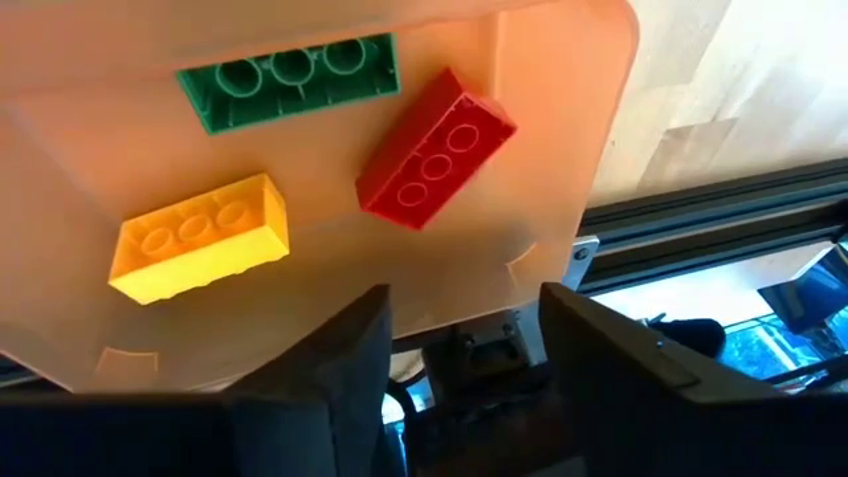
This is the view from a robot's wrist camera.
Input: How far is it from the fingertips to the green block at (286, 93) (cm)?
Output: 9.0 cm
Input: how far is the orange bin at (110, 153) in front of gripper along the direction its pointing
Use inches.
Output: 2.3 in
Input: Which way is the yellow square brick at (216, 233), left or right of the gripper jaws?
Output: left
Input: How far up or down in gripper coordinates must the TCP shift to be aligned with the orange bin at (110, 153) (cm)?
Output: 3.1 cm up
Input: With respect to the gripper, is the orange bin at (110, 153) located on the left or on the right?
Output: left
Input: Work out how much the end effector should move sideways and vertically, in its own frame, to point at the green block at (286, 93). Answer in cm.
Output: 5.5 cm to the left, 5.1 cm up
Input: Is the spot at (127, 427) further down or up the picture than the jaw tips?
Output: down
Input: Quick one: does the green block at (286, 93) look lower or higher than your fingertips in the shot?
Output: higher
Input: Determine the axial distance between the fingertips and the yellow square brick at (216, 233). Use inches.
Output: 2.1 in
